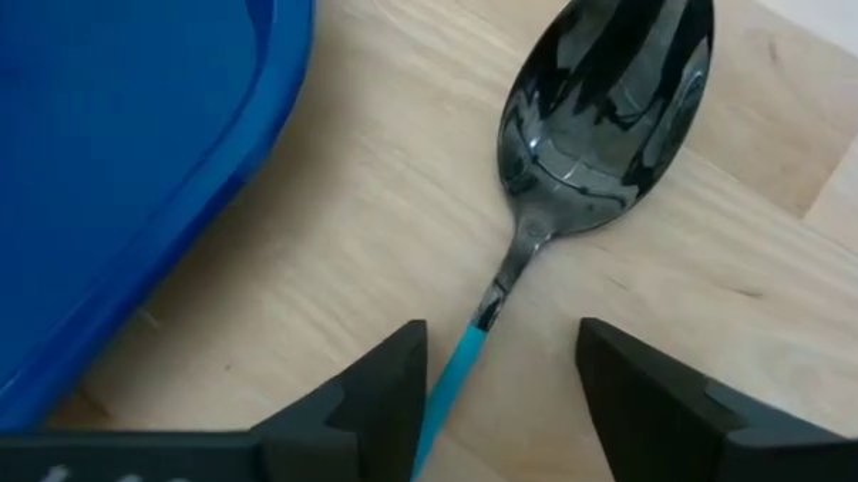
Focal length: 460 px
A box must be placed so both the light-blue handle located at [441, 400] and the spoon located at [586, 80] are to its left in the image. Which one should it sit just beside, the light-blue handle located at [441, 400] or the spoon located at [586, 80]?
the spoon
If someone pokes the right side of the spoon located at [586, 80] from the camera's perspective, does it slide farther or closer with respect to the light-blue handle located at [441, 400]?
closer
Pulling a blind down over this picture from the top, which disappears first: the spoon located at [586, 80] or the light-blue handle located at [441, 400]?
the spoon
